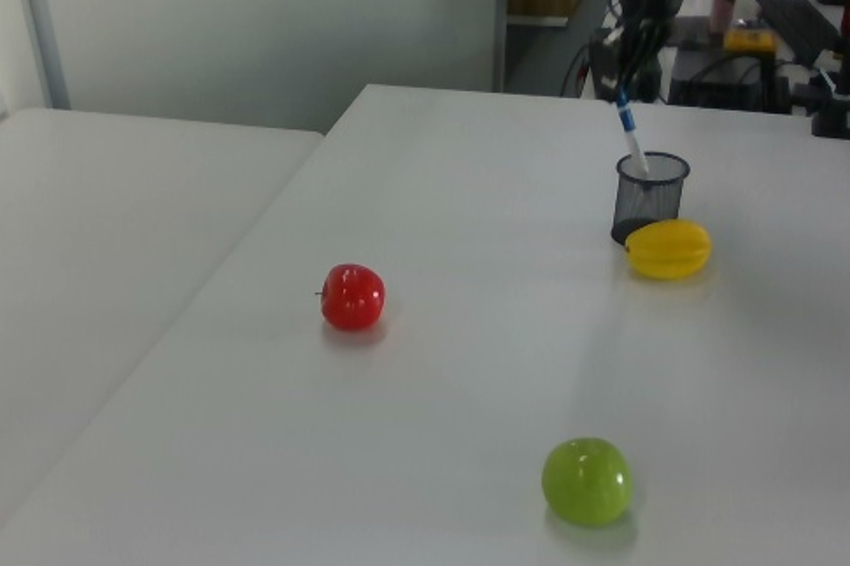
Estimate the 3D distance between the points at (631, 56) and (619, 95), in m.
0.08
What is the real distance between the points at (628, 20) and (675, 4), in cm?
5.4
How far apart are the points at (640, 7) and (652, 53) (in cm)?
10.7
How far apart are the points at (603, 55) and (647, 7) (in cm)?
7.1
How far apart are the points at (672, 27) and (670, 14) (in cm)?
8.1
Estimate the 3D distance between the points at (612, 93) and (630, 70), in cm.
3.5
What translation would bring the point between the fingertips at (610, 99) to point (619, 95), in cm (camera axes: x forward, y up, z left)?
-0.1, 0.4, -1.1
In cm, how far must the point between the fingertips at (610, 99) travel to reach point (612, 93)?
2.4
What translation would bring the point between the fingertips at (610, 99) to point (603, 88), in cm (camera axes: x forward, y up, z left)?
-2.5, 0.7, 1.6
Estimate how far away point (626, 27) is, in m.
1.27
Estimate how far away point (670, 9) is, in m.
1.25
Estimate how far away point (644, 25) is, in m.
1.28
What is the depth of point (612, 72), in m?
1.31
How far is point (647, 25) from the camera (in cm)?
128.9
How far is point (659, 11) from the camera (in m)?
1.25
